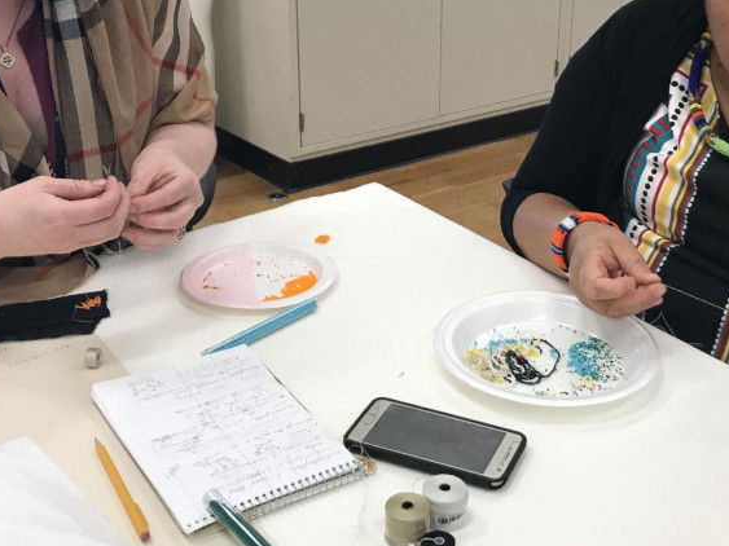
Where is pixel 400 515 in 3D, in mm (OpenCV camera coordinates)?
(30, 193, 803)

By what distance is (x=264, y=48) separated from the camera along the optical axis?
3.20 m

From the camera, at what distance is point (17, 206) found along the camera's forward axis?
3.47 ft

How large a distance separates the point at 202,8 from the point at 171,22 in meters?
1.79

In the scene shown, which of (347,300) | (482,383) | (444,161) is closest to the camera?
(482,383)

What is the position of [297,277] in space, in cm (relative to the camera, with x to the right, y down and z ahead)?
(-8, 0, 124)

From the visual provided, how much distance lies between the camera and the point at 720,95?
4.11 ft

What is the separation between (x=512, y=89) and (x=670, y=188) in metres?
2.52

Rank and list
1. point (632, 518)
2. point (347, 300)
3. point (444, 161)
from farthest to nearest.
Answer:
point (444, 161) → point (347, 300) → point (632, 518)

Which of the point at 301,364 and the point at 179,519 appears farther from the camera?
the point at 301,364

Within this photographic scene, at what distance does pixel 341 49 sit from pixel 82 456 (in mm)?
2438

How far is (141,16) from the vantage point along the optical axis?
141 cm

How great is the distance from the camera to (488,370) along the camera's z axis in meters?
1.05

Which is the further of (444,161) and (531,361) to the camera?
(444,161)

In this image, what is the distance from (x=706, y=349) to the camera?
1.26 m

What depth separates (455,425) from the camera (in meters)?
0.94

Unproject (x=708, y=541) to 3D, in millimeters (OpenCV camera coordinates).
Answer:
(280, 217, 800)

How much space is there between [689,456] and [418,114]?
106 inches

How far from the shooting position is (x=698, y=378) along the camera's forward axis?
1.01 meters

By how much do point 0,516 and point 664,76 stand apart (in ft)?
3.10

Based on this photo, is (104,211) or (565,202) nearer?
(104,211)

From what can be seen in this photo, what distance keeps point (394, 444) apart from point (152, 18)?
2.66ft

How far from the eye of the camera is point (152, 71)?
145 centimetres
